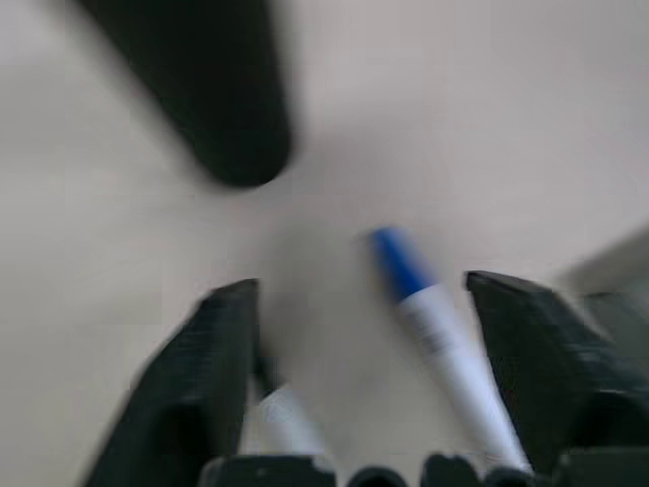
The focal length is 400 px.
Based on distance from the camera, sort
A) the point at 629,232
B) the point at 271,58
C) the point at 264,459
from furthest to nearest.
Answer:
1. the point at 629,232
2. the point at 271,58
3. the point at 264,459

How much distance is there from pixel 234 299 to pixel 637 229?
17.6 centimetres

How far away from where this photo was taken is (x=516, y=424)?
77 millimetres

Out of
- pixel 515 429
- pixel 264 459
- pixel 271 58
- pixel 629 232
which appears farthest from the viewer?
pixel 629 232

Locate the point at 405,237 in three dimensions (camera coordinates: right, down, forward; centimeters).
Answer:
(3.5, -0.4, 17.6)

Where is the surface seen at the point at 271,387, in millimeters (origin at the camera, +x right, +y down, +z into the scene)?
(-21, 54, 153)

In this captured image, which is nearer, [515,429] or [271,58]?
[515,429]

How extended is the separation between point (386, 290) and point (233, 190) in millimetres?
87

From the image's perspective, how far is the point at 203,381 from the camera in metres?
0.062

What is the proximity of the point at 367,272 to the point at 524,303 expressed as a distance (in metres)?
0.096

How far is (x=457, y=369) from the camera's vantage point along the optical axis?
0.144 meters

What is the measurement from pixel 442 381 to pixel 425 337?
17 mm

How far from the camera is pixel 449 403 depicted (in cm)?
14.6

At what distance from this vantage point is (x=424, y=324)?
153 mm

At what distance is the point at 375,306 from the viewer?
16.5cm

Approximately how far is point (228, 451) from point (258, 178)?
5.19 inches

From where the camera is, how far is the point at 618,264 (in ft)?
0.539

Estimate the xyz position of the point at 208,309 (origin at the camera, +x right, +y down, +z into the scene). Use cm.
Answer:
(-2.3, 1.2, 7.9)

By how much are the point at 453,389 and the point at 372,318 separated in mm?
40

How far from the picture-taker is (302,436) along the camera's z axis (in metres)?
0.146

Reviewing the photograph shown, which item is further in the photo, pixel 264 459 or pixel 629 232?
pixel 629 232

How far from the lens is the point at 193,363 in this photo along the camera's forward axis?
0.214 feet
